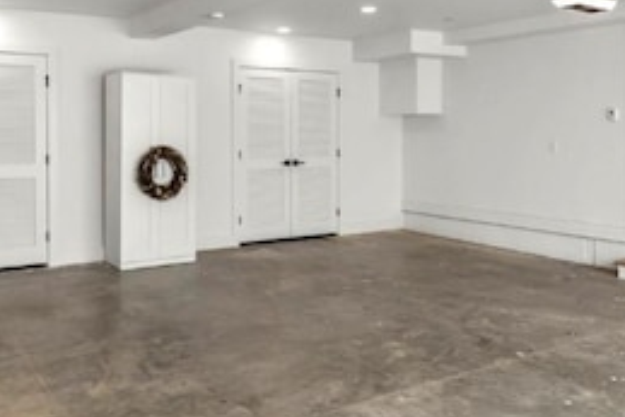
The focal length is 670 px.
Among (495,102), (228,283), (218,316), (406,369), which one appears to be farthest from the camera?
(495,102)

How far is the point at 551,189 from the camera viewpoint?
7047mm

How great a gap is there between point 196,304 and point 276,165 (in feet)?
9.60

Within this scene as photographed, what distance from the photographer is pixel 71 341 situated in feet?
14.3

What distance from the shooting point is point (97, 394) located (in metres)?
3.50

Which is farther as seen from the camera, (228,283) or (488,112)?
(488,112)

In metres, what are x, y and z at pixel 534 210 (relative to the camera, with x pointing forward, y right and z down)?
(7.24, 2.37, -0.01)

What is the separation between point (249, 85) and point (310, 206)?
1.65 metres

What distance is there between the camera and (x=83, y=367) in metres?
3.88

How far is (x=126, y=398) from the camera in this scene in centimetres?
344

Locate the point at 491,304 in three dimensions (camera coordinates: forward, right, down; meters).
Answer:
(5.28, 1.37, 0.71)

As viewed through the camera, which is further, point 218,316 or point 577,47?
point 577,47

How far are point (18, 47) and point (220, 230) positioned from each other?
9.27 feet

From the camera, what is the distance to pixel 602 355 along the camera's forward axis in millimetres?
4128

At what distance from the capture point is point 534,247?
23.9 ft

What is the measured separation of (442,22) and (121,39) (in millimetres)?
3369

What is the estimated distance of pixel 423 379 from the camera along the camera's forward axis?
12.2ft

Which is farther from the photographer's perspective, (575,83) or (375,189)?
(375,189)

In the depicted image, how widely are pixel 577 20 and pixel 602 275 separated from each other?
2.41 metres

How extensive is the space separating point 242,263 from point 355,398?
11.3 feet

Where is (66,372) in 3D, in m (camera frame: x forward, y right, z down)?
(3.81, -1.36, 0.88)

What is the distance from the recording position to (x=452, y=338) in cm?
445

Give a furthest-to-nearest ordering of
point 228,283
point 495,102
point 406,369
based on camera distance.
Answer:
point 495,102 > point 228,283 > point 406,369
